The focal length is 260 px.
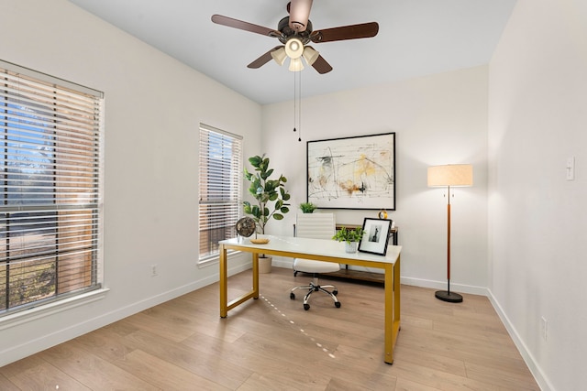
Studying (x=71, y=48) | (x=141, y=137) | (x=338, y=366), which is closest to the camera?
(x=338, y=366)

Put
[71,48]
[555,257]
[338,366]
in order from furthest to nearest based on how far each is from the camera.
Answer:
1. [71,48]
2. [338,366]
3. [555,257]

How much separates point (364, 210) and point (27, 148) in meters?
3.66

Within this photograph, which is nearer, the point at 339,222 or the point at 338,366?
the point at 338,366

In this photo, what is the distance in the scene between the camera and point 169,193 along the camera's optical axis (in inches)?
122

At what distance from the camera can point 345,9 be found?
2258mm

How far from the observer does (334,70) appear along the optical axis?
3365 mm

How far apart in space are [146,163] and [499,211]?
3.77m

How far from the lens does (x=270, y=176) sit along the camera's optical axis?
4609 millimetres

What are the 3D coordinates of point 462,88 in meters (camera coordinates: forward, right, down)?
(3.34, 2.15, -1.36)

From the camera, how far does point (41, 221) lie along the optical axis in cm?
210

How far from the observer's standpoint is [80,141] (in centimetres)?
233

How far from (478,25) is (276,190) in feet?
10.7

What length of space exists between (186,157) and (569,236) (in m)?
3.47

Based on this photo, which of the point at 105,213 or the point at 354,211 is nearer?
the point at 105,213

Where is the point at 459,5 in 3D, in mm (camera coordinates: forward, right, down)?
(2213, 1399, -1595)

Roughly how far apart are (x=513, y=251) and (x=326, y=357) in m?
1.85

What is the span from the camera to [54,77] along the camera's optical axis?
84.0 inches

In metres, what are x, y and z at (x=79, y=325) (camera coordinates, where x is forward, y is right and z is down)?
(2.27, -1.84, 1.12)

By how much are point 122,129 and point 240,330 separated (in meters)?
2.24

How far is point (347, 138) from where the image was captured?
13.1 feet

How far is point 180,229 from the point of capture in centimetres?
325
